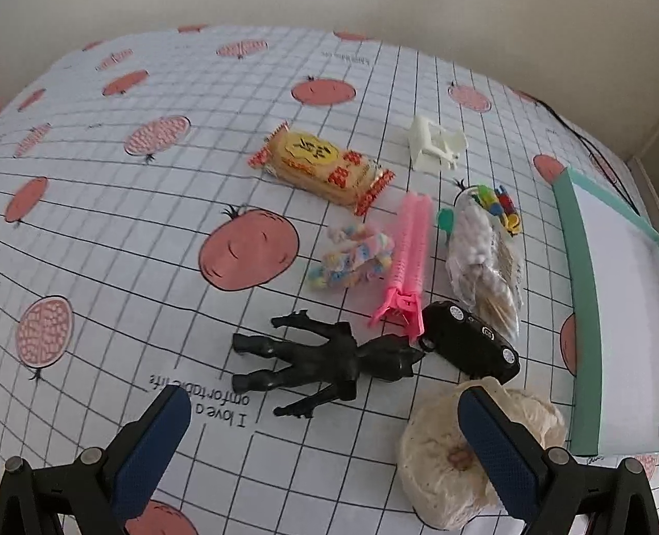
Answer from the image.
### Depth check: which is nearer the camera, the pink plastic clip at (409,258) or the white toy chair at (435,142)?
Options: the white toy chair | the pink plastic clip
the pink plastic clip

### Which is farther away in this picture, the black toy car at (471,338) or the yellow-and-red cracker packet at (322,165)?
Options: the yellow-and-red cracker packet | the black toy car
the yellow-and-red cracker packet

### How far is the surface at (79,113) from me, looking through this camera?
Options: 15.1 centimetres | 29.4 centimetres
29.4 centimetres

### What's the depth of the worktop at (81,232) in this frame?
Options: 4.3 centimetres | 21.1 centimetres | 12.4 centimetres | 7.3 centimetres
21.1 centimetres

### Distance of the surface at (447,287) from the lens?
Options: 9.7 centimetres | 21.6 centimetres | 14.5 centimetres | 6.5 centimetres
21.6 centimetres

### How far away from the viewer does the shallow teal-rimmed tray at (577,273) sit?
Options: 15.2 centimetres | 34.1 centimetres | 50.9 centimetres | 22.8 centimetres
22.8 centimetres

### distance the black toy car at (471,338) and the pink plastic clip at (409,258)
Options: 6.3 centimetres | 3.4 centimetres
6.3 centimetres

